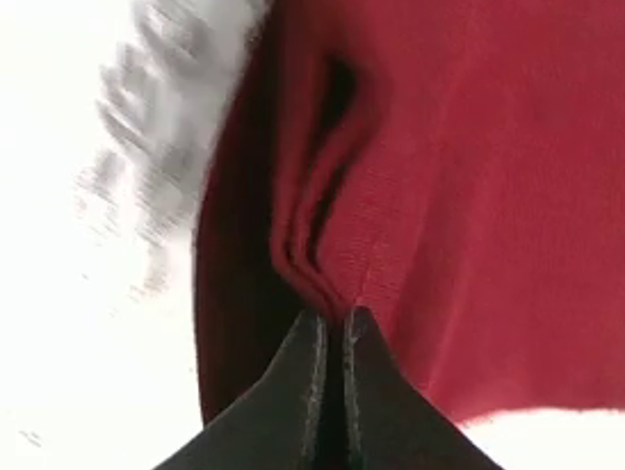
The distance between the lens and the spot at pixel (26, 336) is 23.6cm.
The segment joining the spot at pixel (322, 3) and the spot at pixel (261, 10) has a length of 1.8cm.
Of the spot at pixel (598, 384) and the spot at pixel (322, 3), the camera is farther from the spot at pixel (598, 384).
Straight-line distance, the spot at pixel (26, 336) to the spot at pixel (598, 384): 17.4cm.
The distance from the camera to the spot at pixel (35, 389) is 24.0cm.
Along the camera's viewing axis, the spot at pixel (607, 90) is 26.3cm out.
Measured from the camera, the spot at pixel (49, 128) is 22.6cm away.
